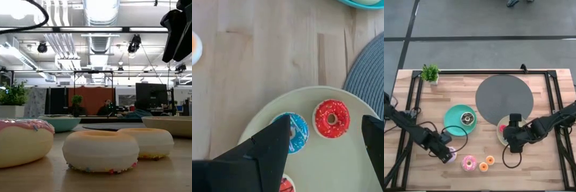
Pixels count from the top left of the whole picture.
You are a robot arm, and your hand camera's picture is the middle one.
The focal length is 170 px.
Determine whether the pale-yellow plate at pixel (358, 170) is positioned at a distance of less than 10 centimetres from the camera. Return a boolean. False
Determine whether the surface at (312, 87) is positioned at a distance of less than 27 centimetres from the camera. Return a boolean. True
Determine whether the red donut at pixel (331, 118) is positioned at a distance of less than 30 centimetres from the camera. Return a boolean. True
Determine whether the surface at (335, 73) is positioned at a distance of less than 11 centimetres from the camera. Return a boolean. False
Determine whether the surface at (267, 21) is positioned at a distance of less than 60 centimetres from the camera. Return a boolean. True
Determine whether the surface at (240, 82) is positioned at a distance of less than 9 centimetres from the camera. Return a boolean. False
